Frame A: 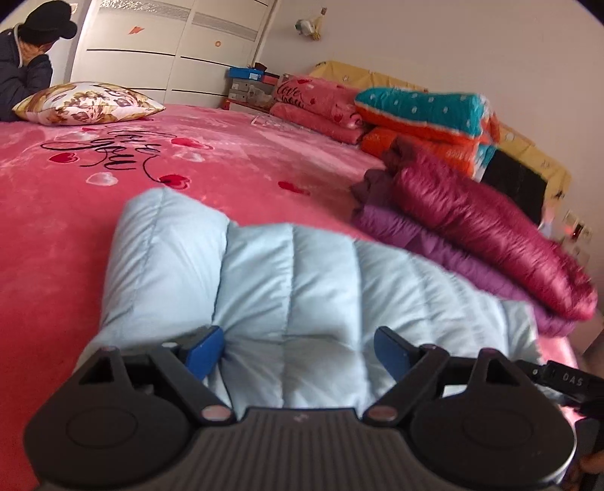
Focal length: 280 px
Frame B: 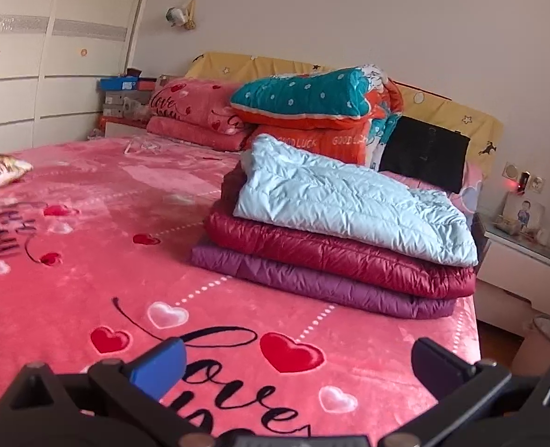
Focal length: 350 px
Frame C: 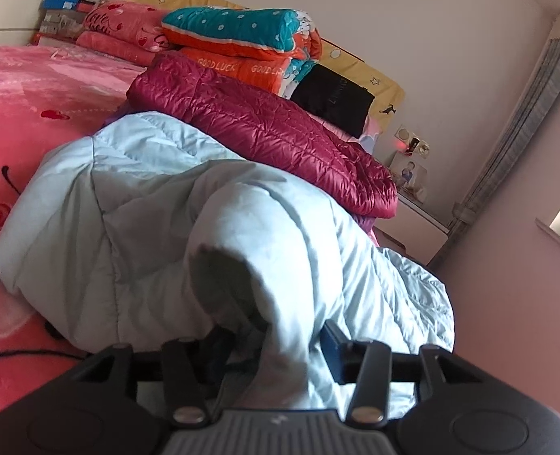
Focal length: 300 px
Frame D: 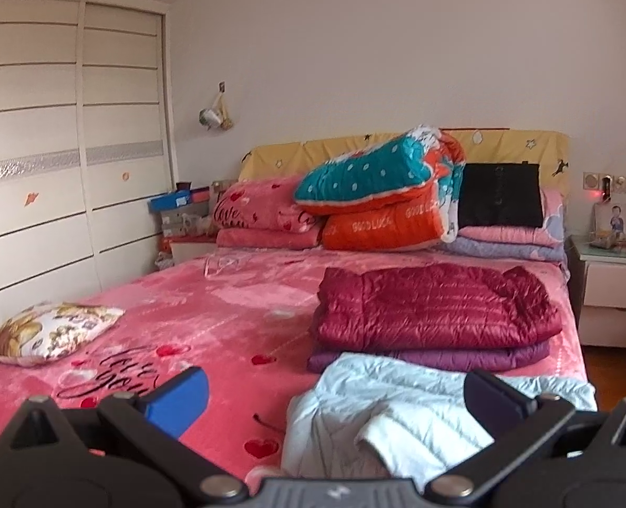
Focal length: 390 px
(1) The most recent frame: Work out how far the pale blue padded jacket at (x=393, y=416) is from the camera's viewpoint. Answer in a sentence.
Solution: The z-distance from the camera to the pale blue padded jacket at (x=393, y=416) is 0.376m.
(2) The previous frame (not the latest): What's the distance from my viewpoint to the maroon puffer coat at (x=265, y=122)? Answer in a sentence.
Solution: Along the camera's viewing axis, the maroon puffer coat at (x=265, y=122) is 0.410m out.
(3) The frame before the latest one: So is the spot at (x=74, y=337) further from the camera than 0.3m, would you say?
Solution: No
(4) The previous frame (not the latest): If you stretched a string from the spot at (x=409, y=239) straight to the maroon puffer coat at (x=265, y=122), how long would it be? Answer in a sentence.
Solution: A straight line from the spot at (x=409, y=239) to the maroon puffer coat at (x=265, y=122) would be 1.319m long.
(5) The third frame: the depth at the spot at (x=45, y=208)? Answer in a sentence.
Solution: The depth at the spot at (x=45, y=208) is 0.148m.
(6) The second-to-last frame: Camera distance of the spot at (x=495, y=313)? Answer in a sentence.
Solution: The camera is separated from the spot at (x=495, y=313) by 1.077m.
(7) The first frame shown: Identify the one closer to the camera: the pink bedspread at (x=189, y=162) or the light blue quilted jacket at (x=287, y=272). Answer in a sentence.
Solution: Weighing the pink bedspread at (x=189, y=162) against the light blue quilted jacket at (x=287, y=272) for camera distance, the nearer is the light blue quilted jacket.
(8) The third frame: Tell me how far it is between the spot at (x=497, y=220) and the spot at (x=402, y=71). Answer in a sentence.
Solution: The distance of the spot at (x=497, y=220) from the spot at (x=402, y=71) is about 0.983m.
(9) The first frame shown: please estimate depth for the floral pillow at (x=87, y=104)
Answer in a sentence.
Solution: From where the picture was taken, the floral pillow at (x=87, y=104) is about 0.403m away.
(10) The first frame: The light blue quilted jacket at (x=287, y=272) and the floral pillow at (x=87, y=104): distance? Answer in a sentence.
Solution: The Euclidean distance from the light blue quilted jacket at (x=287, y=272) to the floral pillow at (x=87, y=104) measures 0.622m.
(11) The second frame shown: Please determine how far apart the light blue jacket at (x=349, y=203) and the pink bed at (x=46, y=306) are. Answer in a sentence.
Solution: The light blue jacket at (x=349, y=203) and the pink bed at (x=46, y=306) sit about 0.462m from each other.
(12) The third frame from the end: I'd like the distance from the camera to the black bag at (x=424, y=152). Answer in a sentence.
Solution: From the lens, the black bag at (x=424, y=152) is about 1.316m away.
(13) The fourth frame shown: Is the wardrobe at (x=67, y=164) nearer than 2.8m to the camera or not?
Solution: Yes
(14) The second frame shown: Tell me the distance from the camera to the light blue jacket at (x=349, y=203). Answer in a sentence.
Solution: Along the camera's viewing axis, the light blue jacket at (x=349, y=203) is 0.518m out.
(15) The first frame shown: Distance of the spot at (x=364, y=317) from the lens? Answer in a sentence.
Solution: The estimated depth of the spot at (x=364, y=317) from the camera is 0.156m.
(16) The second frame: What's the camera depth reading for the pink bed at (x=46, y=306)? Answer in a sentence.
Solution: In camera coordinates, the pink bed at (x=46, y=306) has a depth of 0.386m.
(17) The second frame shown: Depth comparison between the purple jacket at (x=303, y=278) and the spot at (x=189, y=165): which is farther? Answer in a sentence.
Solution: In terms of distance to the camera, between the purple jacket at (x=303, y=278) and the spot at (x=189, y=165) the larger belongs to the spot at (x=189, y=165).
